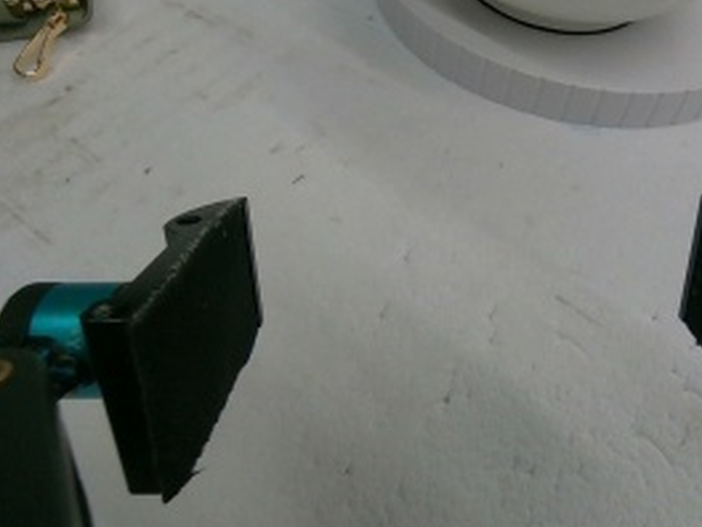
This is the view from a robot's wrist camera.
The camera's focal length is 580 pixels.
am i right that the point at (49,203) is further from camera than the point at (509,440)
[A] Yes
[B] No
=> A
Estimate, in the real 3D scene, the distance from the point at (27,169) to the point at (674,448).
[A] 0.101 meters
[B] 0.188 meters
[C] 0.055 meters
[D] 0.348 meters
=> B
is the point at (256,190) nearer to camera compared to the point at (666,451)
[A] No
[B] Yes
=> A
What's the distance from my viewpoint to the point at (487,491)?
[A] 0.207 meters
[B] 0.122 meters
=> B
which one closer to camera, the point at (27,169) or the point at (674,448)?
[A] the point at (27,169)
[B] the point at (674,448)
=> B
